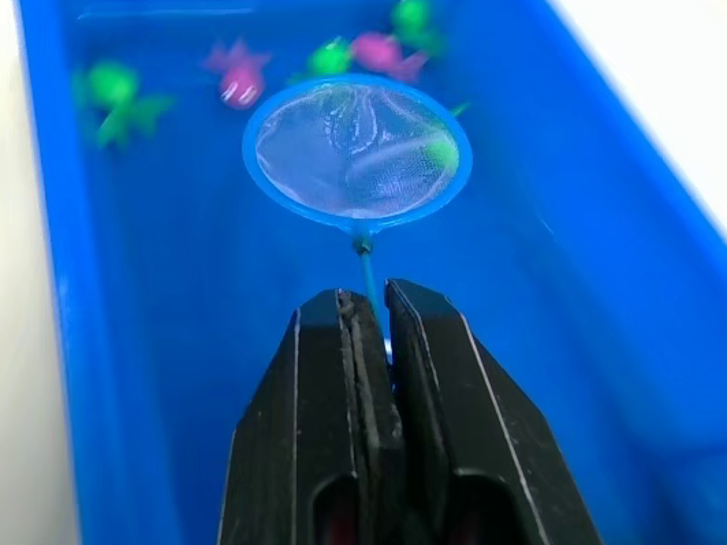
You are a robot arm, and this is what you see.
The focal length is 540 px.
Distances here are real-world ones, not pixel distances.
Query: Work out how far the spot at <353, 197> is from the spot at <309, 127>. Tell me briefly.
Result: ~33 millimeters
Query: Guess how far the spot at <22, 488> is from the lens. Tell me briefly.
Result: 161 millimeters.
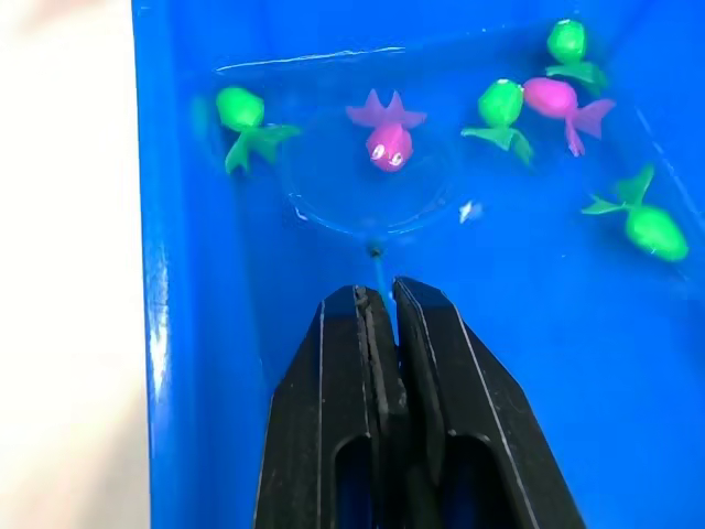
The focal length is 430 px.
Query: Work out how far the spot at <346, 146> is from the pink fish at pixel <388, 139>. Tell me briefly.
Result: ~20 millimeters
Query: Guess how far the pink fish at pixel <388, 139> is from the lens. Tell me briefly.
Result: 166 millimeters.
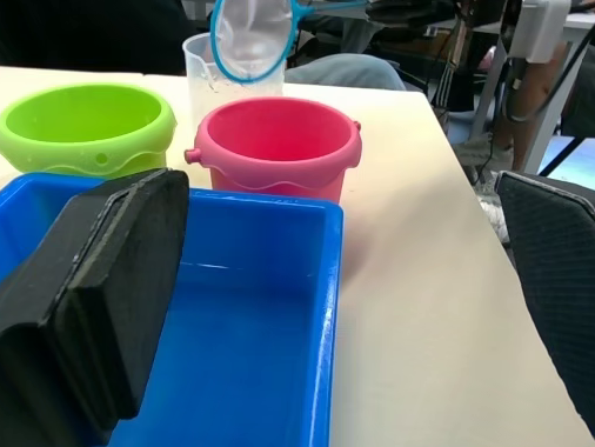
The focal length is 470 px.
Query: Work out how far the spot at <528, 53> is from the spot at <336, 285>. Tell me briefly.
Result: ~218 millimeters
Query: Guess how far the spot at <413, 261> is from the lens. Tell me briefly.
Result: 364 millimeters.
